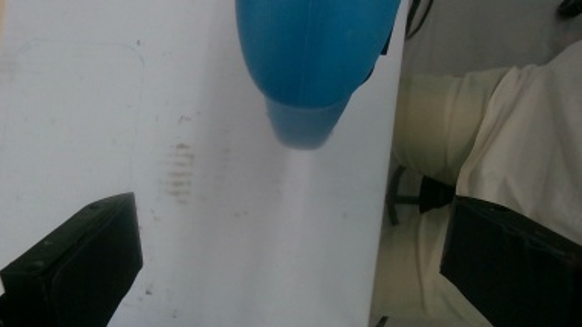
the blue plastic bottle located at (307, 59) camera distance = 10.5 centimeters.
